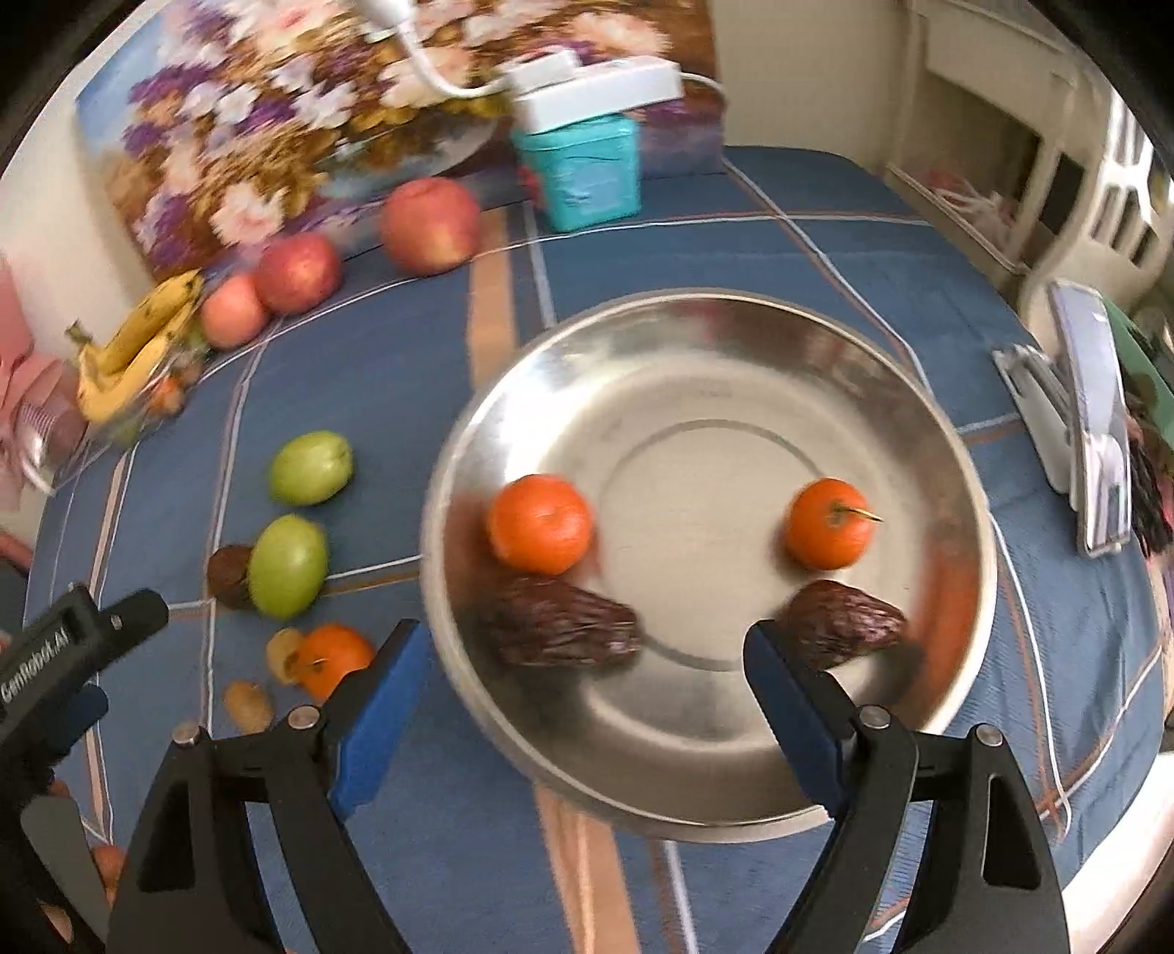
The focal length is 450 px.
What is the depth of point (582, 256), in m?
0.265
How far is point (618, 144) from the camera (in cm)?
23.2
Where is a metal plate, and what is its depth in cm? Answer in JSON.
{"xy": [687, 412], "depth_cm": 20.7}
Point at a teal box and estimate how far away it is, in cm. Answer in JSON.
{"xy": [580, 170], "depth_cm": 24.5}
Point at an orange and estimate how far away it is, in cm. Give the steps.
Pixel: (540, 525)
Endpoints: (487, 515), (592, 532)
Size in pixels = sqrt((592 - 487)**2 + (532 - 515)**2) = 106 px
True size ~ 4.0 cm
Distance = focal length * true size / size in pixels = 450 * 4.0 / 106 = 17.0 cm
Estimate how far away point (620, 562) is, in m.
0.181
